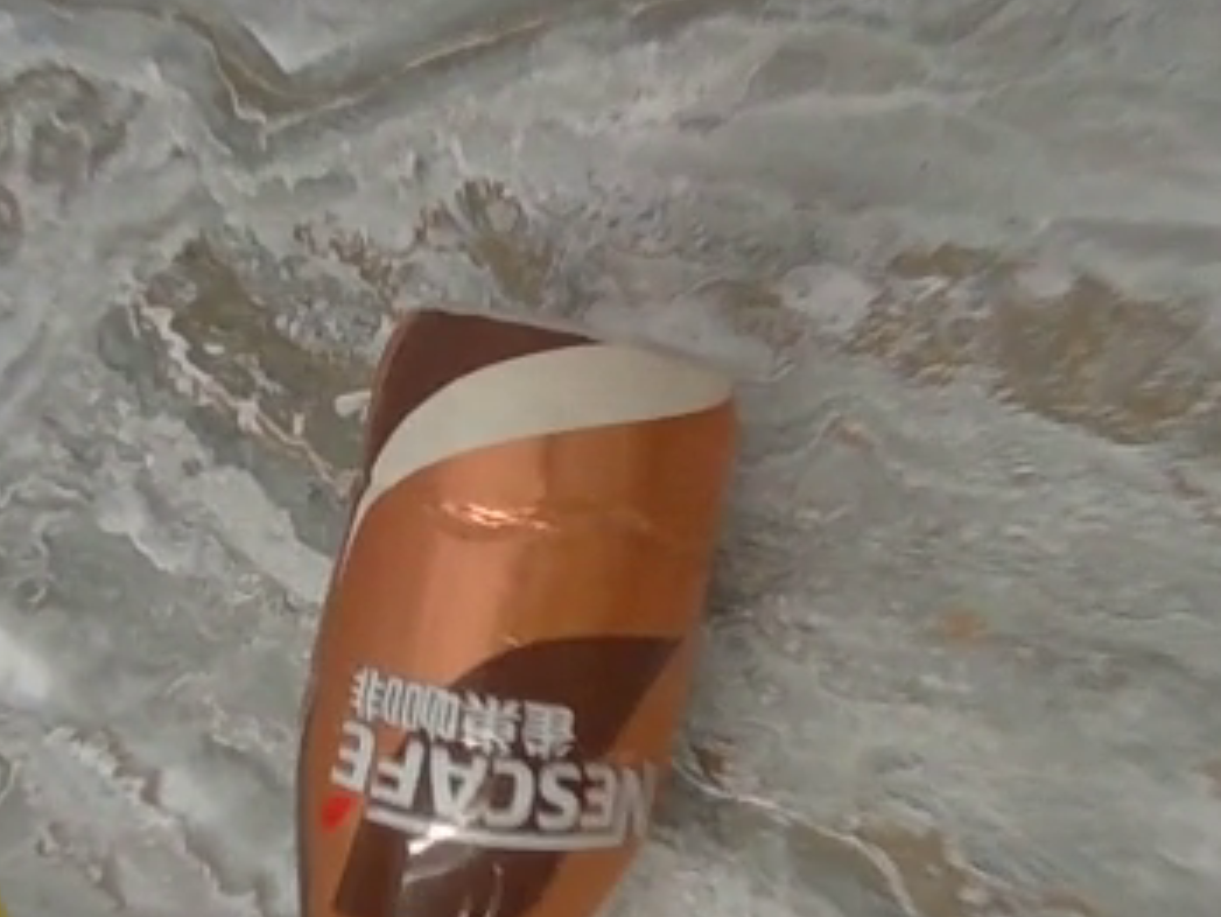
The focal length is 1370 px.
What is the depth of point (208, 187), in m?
0.30
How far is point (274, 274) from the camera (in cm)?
29.1
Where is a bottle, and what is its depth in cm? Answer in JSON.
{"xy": [512, 614], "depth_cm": 19.3}
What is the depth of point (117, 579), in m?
0.28
